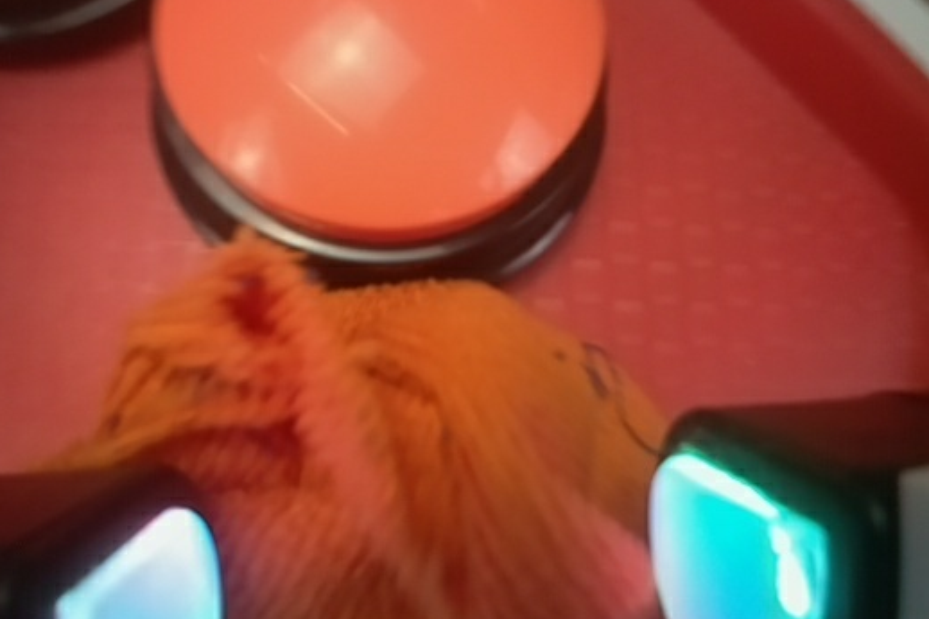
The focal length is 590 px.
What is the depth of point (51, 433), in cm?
10.7
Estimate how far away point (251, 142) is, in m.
0.086
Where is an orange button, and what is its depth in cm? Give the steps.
Pixel: (377, 20)
Edges: (155, 47), (603, 47)
Span in the image = 603 - 155 = 448 px
Physical span ≈ 7.0 cm
Distance = focal length * physical span / span in the image = 590 * 7.0 / 448 = 9.2 cm
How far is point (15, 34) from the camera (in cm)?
11.4
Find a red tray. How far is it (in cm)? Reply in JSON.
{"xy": [800, 228], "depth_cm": 12.7}
